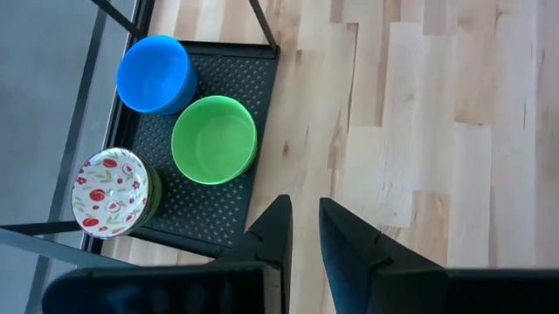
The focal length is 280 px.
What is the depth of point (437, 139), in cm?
36.1
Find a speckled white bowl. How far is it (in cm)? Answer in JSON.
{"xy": [110, 192], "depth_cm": 41.6}
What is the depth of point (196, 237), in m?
0.410
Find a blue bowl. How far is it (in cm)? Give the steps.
Position in the image: (156, 74)
Edges: (117, 75), (196, 75)
Apparent span = 196 − 117 = 79 px
Real span ≈ 12.3 cm
Distance from the camera = focal length × real span / apparent span = 280 × 12.3 / 79 = 43.6 cm
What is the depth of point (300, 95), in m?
0.412
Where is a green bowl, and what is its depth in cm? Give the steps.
Position in the image: (214, 139)
Edges: (213, 95), (213, 184)
Apparent span = 184 − 95 = 89 px
Real span ≈ 12.0 cm
Distance from the camera = focal length × real span / apparent span = 280 × 12.0 / 89 = 37.8 cm
